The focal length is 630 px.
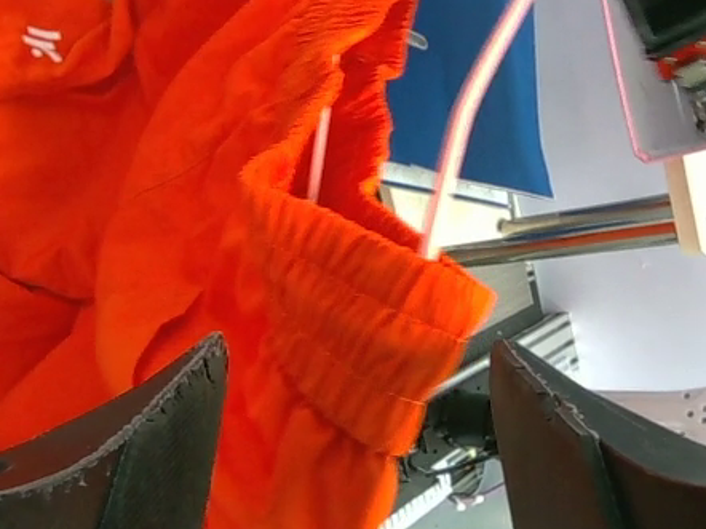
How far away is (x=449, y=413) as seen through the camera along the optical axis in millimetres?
724

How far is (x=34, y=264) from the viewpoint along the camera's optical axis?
442 millimetres

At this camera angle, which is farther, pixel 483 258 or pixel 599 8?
pixel 599 8

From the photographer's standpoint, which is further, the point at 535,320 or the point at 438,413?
the point at 535,320

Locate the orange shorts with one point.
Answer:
[154, 195]

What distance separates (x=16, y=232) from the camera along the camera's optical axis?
1.452ft

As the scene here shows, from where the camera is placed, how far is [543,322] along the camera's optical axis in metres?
0.933

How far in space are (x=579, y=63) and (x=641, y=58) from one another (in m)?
0.525

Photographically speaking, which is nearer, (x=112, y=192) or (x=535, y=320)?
(x=112, y=192)

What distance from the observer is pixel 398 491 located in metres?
0.690

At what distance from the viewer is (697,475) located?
6.0 centimetres

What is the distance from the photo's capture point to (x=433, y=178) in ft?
2.207

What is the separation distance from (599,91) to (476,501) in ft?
1.865

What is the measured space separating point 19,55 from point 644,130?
0.426 m

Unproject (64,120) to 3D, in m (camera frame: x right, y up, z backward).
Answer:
(-0.213, 0.107, -0.471)

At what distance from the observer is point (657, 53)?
192mm

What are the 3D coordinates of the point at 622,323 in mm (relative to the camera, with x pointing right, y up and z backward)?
(398, -87, -910)

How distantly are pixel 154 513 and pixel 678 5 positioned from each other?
0.196 metres
